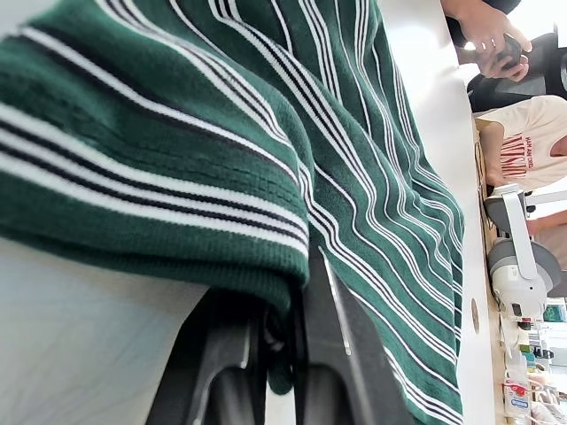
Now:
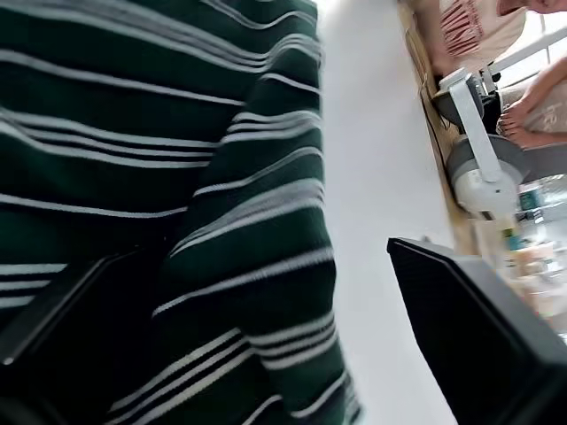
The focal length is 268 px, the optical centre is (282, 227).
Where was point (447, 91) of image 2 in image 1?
[500, 197]
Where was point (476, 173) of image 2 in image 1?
[515, 267]
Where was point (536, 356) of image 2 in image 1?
on the gripper
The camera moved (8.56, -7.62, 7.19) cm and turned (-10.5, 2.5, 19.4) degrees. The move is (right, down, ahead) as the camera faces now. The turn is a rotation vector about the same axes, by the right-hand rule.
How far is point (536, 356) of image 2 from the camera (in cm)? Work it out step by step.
Match in image 1: it moves with the camera, so can't triangulate
Estimated depth ≈ 4.4 cm
